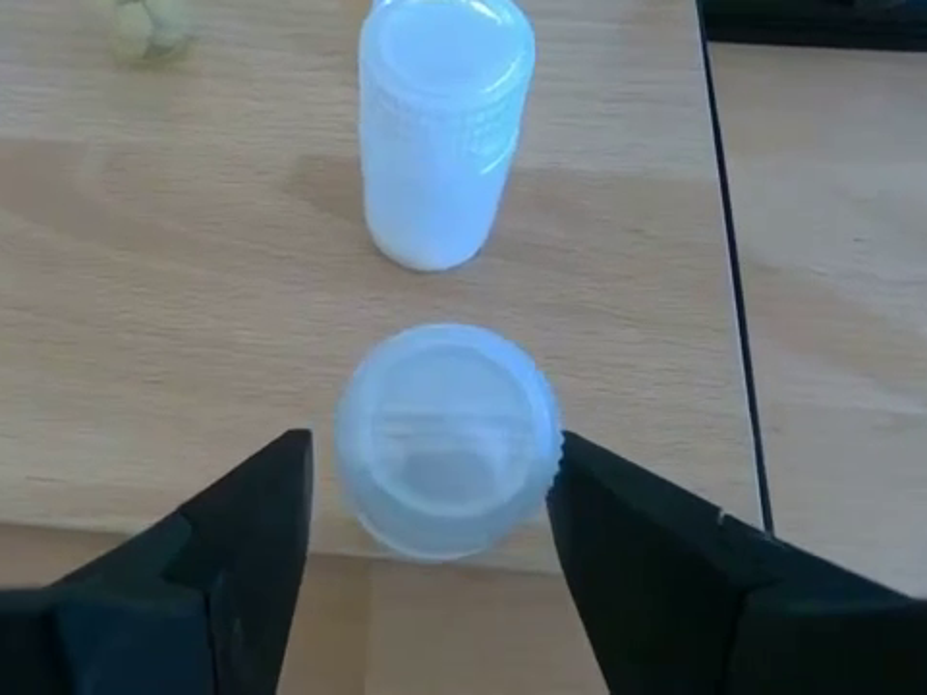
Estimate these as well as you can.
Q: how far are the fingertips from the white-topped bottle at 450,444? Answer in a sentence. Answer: Right now, the white-topped bottle at 450,444 is 1.2 centimeters from the gripper tips.
